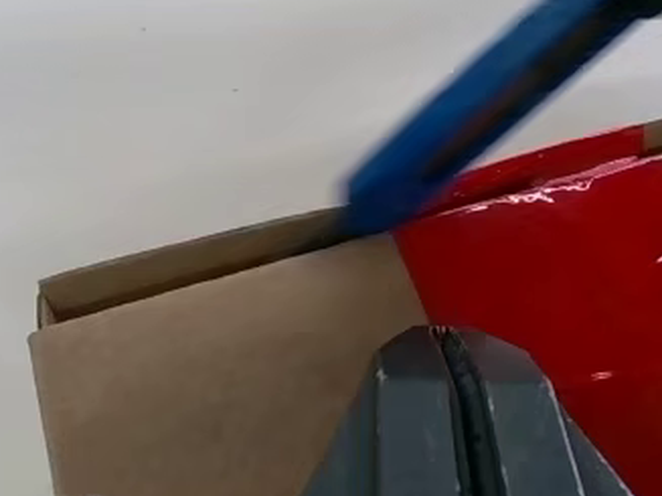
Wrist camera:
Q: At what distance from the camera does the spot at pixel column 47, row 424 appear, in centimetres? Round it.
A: The spot at pixel column 47, row 424 sits about 10 cm away.
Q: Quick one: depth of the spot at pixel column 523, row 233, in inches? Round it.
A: 5 in, roughly.
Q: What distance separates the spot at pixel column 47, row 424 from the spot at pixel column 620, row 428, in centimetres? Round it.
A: I'd say 7 cm.
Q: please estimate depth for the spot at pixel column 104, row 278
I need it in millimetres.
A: It's roughly 117 mm from the lens.
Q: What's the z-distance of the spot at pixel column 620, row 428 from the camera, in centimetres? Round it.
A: Depth: 10 cm.
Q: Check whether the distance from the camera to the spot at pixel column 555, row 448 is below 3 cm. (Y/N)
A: N
